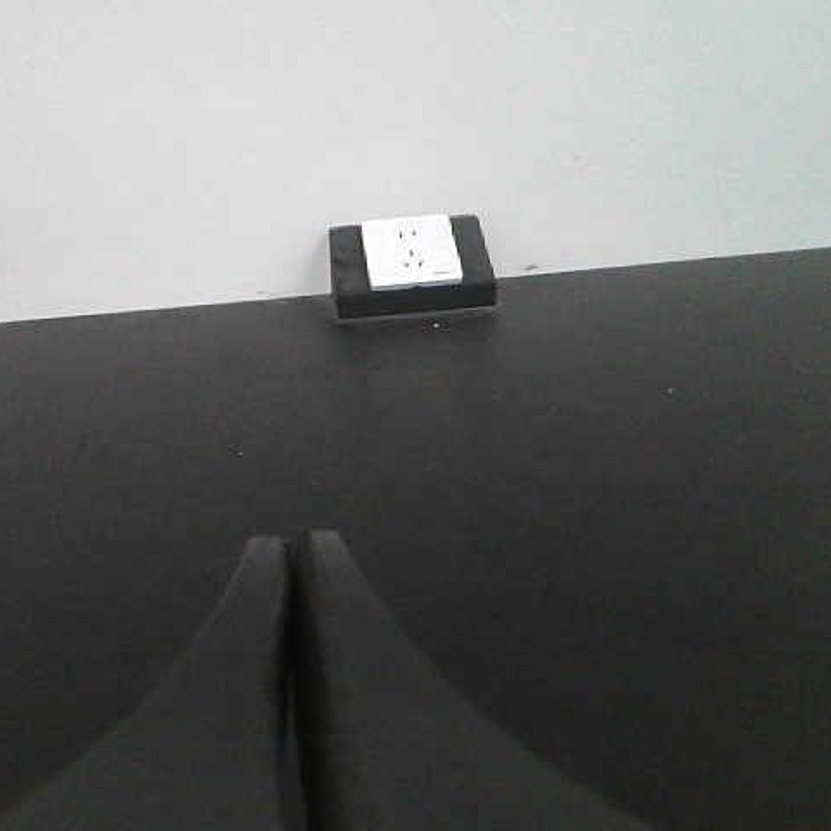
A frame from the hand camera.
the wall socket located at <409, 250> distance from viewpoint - 80 cm
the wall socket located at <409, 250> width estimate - 9 cm
